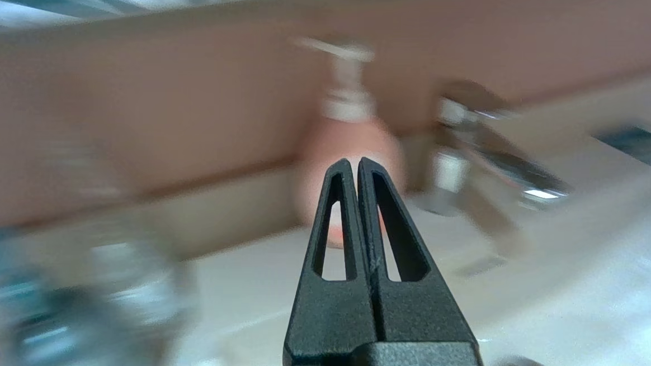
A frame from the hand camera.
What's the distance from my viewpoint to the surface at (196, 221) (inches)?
Approximately 16.1 inches
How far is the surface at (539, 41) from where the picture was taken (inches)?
Approximately 16.8 inches
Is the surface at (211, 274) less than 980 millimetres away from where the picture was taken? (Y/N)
Y
